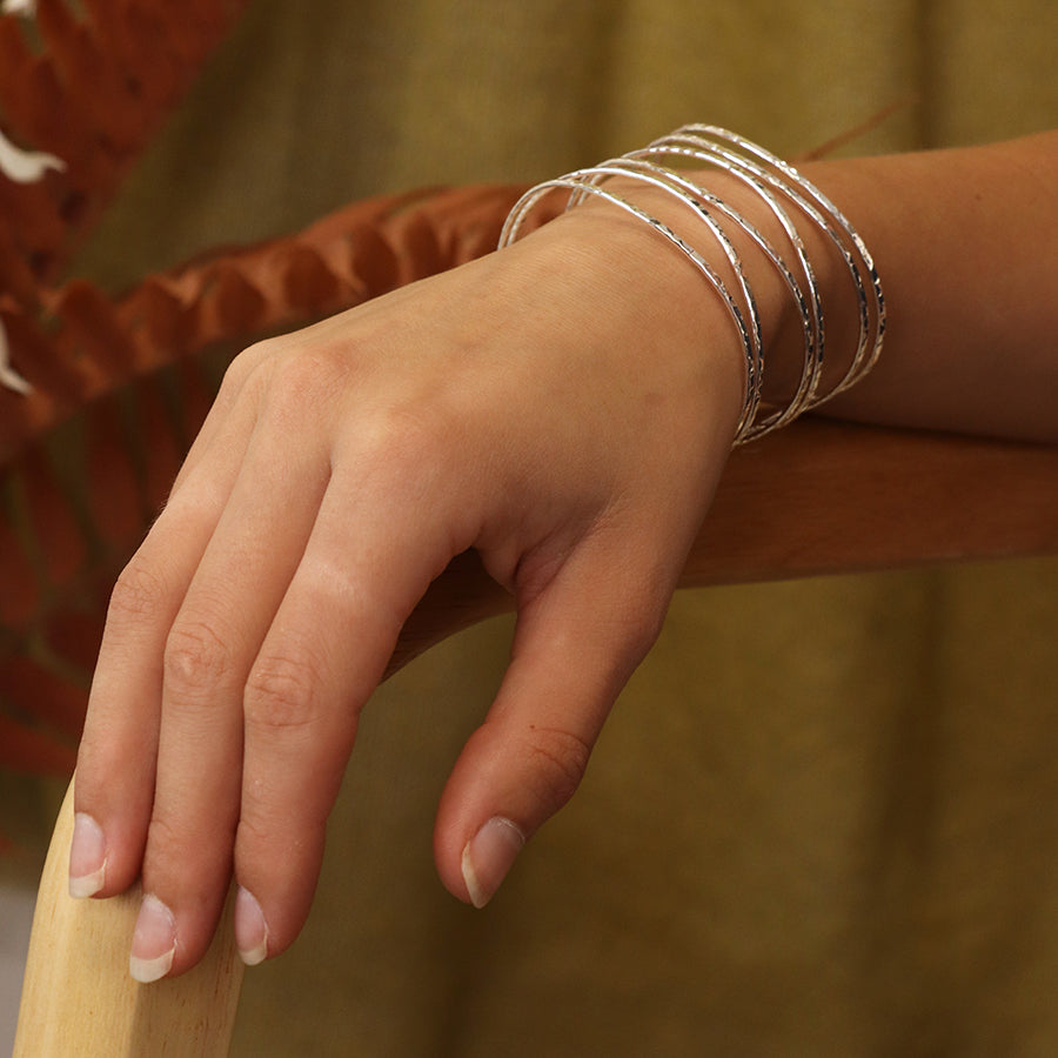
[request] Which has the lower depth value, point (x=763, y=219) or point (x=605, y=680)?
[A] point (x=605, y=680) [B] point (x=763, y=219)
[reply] [A] point (x=605, y=680)
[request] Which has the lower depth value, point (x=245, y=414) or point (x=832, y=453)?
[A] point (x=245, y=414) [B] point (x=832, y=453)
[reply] [A] point (x=245, y=414)
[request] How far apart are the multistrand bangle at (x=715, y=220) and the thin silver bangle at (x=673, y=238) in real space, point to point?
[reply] 0.5 inches
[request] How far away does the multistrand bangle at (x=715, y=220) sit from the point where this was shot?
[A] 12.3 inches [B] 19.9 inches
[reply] [A] 12.3 inches
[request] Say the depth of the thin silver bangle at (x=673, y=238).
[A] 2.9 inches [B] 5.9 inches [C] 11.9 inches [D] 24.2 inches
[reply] [C] 11.9 inches
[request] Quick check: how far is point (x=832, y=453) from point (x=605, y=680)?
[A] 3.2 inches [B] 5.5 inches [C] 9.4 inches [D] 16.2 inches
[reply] [A] 3.2 inches
